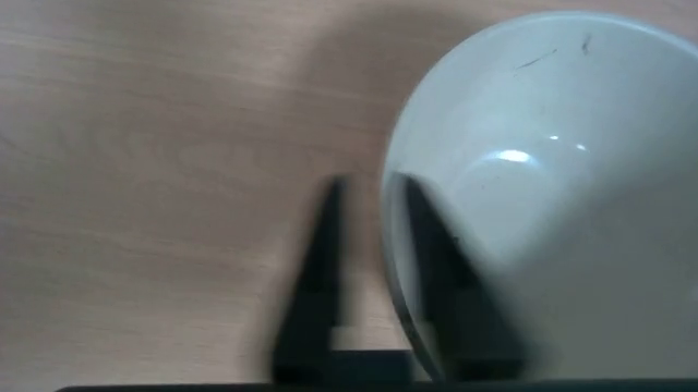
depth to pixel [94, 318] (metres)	0.168
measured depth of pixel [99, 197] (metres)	0.172
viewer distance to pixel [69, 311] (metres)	0.167
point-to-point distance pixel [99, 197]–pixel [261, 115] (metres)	0.088
